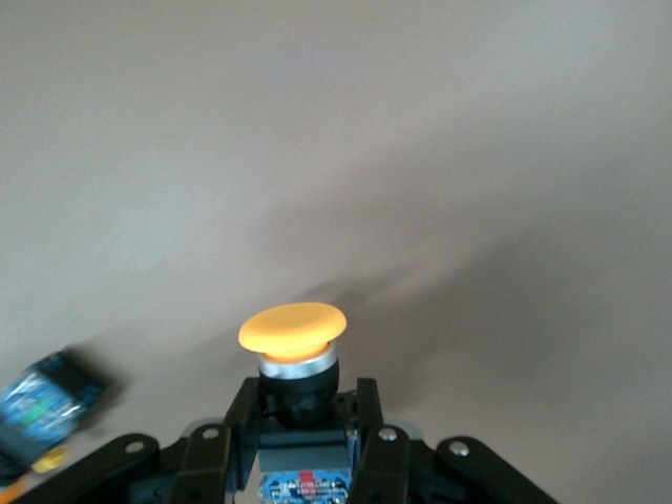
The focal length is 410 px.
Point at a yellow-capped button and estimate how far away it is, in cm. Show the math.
Position in the image: (290, 333)
Edges: (240, 342), (345, 324)
Size in pixels = √((345 − 240)² + (342 − 324)²) = 107 px
True size ≈ 3.7 cm
Distance from the camera = focal length × true size ÷ size in pixels = 410 × 3.7 ÷ 107 = 14.2 cm
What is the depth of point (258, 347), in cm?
13.3
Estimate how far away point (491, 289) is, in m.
0.215
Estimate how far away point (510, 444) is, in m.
0.226
